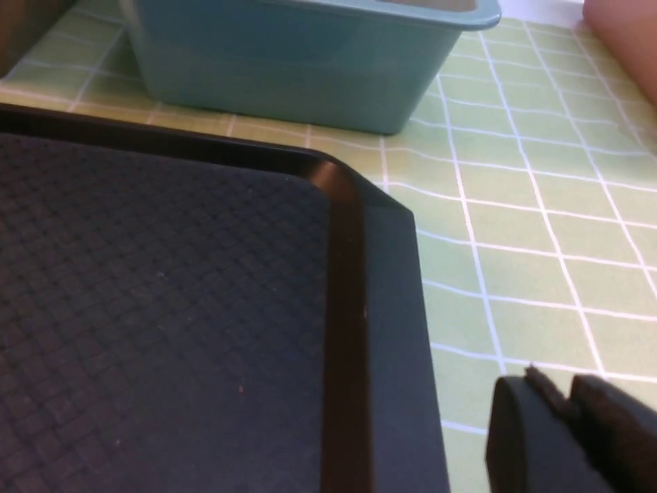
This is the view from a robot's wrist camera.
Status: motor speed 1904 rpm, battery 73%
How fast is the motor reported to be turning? 1904 rpm
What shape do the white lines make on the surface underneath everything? A grid of four-sided cells
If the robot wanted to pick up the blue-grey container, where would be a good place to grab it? By its rim
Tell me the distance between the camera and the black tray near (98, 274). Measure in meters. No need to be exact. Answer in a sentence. Judging by eye, the black tray near (98, 274) is 0.26 m from the camera.
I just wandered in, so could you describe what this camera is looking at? A black tray with a textured base takes up much of the left side, and a blue-grey container sits behind it. Both rest on a pale green surface crossed by white grid lines. Dark gripper tips poke in at the bottom right.
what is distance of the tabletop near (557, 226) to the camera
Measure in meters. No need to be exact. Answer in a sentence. The camera depth at the tabletop near (557, 226) is 0.35 m.
